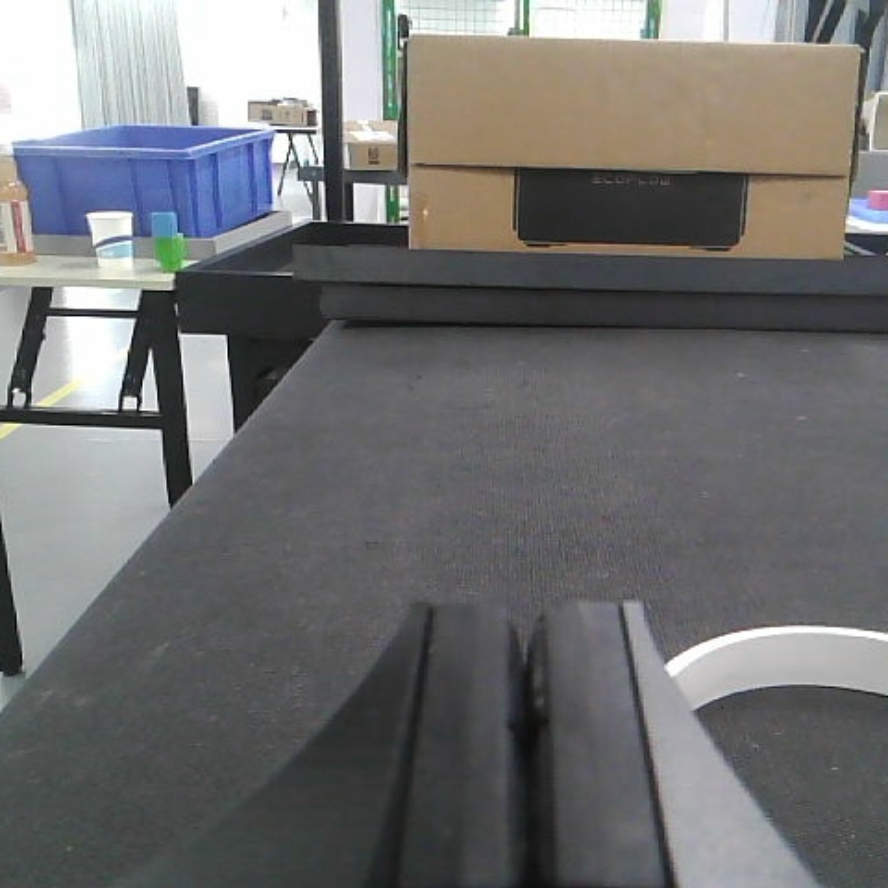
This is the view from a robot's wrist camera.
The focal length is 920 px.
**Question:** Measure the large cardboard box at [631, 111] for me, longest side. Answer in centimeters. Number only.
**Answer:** 44.9

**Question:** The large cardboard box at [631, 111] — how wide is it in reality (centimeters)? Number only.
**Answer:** 21.0

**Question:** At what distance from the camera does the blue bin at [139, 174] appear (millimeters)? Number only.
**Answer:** 1393

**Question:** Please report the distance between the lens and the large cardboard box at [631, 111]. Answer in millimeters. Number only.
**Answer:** 904

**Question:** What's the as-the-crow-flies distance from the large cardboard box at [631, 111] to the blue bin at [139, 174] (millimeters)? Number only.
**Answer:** 837

